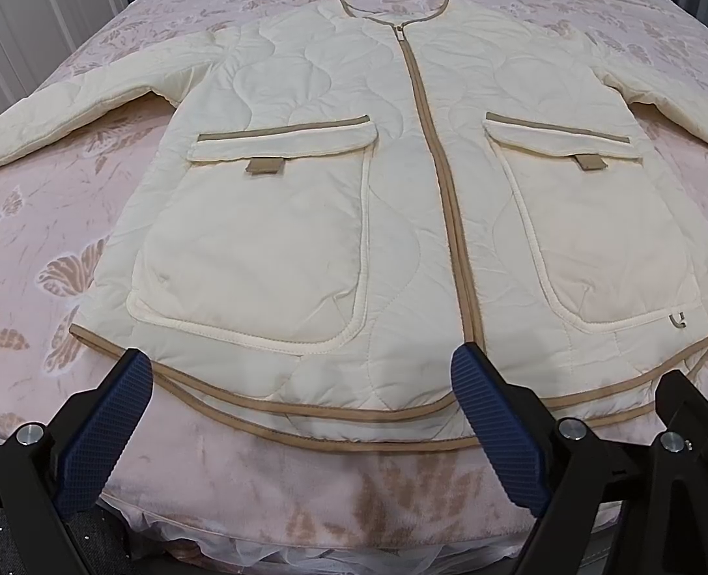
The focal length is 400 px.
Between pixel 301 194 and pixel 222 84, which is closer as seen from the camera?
pixel 301 194

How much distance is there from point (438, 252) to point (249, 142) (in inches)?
7.36

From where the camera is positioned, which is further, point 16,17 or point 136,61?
point 16,17

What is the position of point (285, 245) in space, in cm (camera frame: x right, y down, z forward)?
(-4.3, -2.7, 25.1)

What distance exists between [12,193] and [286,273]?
36.4 centimetres

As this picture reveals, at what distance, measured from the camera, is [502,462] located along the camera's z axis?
3.36 inches

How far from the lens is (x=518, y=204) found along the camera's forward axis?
0.892 feet

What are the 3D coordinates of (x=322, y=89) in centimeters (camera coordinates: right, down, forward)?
(-2.8, -19.6, 36.5)

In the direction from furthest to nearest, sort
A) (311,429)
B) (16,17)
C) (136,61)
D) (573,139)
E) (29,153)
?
1. (16,17)
2. (136,61)
3. (29,153)
4. (573,139)
5. (311,429)

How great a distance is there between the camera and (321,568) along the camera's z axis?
21.0 centimetres

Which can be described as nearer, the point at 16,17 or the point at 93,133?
the point at 93,133

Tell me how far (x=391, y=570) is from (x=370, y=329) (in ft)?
0.511

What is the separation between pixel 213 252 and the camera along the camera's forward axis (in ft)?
0.813

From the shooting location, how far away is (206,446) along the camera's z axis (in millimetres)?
212

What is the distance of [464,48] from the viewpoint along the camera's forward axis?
41.0cm

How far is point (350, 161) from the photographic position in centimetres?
29.7

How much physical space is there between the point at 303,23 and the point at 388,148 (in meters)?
0.291

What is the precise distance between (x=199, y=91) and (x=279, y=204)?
19.5 centimetres

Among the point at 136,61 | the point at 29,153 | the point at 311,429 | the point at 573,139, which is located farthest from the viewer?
the point at 136,61

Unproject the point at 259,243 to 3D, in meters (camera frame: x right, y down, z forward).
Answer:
(-0.060, -0.028, 0.252)

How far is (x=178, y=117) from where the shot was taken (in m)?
0.335

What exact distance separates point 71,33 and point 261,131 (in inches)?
57.95

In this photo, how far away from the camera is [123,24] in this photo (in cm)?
58.4
